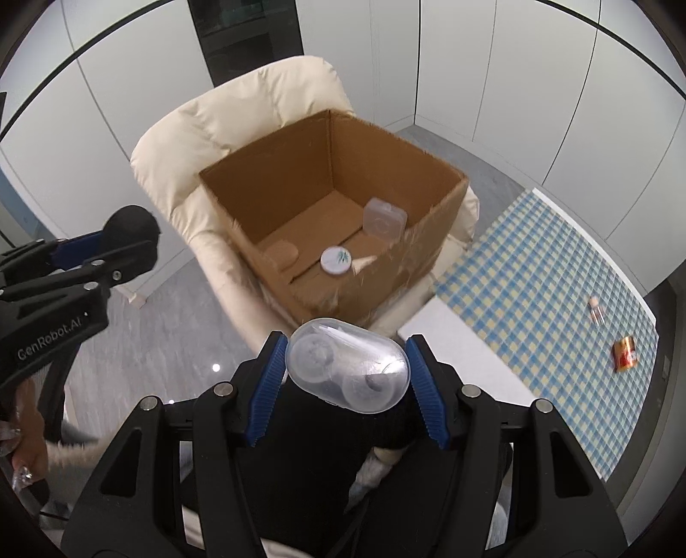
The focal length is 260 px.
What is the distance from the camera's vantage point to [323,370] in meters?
0.11

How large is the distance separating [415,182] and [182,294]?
101.4 cm

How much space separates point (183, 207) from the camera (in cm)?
42.5

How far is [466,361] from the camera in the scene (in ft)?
1.16

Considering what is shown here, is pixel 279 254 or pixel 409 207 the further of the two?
pixel 279 254

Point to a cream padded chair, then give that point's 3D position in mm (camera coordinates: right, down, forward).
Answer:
(240,107), at (-218, -346, 448)

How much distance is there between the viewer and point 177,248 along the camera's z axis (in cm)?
97.6

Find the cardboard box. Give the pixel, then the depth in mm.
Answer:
(330, 180), 570 mm

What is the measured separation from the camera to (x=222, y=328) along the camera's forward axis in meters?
0.89

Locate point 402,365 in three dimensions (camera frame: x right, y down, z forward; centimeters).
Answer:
(2.6, 4.1, 11.1)

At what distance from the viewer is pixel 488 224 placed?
3.381 feet

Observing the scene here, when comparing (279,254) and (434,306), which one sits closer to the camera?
(434,306)

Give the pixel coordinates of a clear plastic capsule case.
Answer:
[347, 371]

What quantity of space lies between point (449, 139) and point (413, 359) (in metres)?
1.62

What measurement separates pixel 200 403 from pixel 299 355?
0.194 feet

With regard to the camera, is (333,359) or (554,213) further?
(554,213)

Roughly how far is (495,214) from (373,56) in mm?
945

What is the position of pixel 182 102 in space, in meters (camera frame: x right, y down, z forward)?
(-0.527, -0.549, 0.607)

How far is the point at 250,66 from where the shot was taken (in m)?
0.67

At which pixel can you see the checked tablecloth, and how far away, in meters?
(536,266), 0.421 meters

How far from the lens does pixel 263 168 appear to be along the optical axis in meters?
0.42
